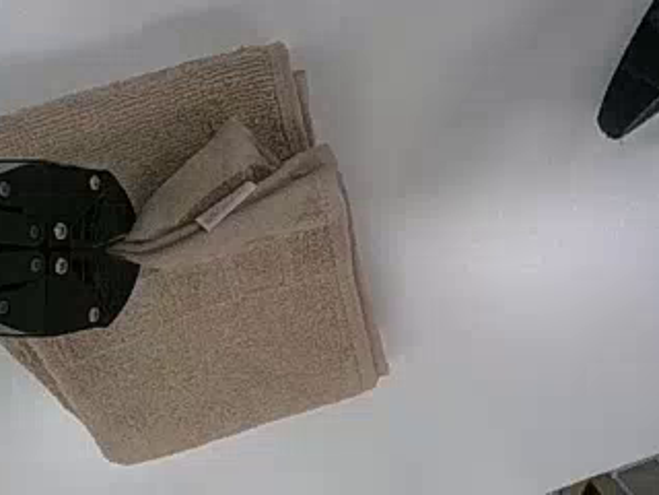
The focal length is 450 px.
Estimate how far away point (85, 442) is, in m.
0.309
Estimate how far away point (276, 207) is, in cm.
20.5
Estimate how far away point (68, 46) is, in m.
0.201
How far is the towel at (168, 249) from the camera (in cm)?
24.4
